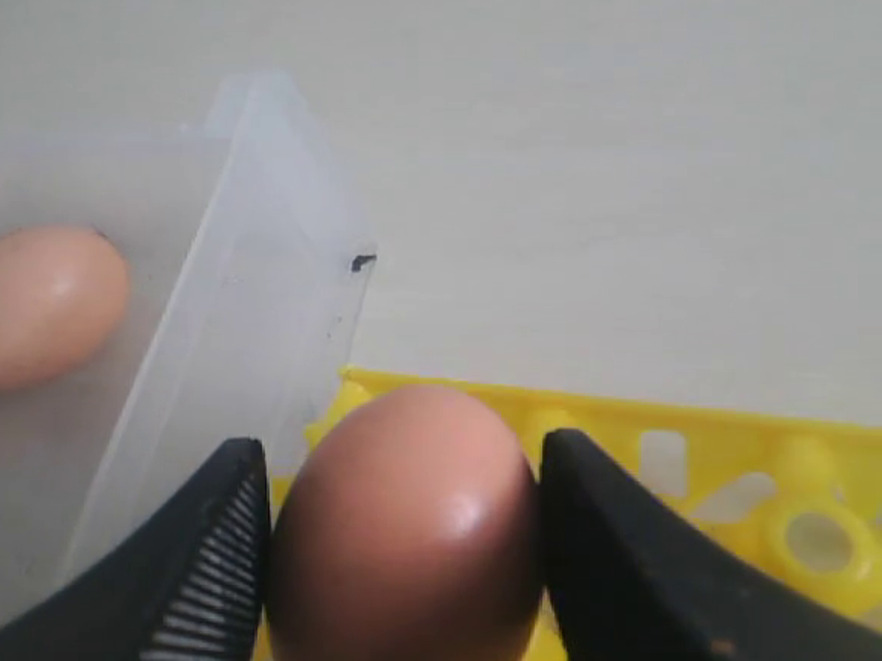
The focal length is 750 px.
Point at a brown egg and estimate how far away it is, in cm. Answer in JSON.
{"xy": [405, 565], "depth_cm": 9.5}
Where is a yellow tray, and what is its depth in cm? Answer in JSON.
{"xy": [782, 489], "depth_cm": 13.0}
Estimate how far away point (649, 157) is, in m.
0.231
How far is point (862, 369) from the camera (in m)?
0.180
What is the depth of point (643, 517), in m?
0.088
